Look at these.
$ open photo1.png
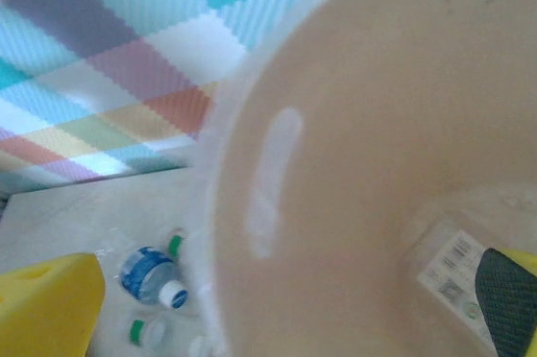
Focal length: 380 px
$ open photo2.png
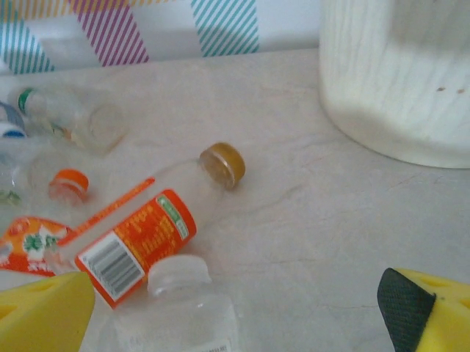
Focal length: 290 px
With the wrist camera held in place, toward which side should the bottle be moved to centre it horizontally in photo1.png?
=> right
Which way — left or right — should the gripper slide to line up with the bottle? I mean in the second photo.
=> left
